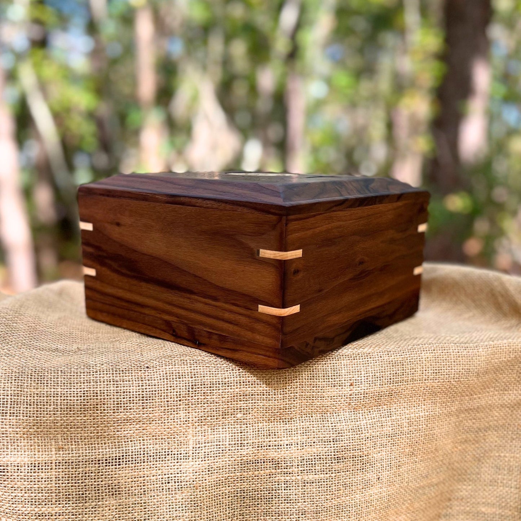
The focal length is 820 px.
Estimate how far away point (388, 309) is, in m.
0.55
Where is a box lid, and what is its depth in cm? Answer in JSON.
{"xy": [265, 187], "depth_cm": 46.1}
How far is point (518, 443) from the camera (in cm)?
53.6
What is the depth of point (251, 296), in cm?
46.3
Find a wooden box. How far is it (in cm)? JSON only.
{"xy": [252, 258], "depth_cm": 45.9}
